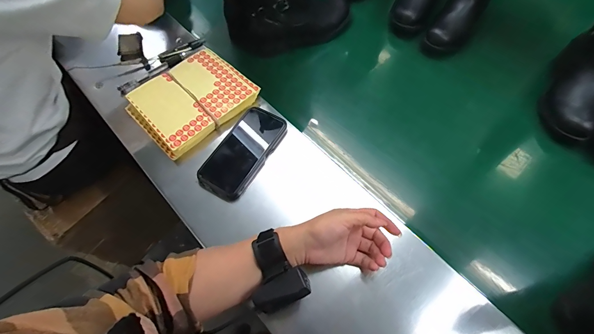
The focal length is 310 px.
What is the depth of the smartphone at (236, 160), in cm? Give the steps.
Edges: (271, 113), (212, 193)
Physical size across the view ≈ 16.9 cm
Size in the image = sqrt((271 - 212)^2 + (193 - 113)^2) = 99 px
Depth = focal length * physical size / size in the image = 310 * 16.9 / 99 = 52.9 cm
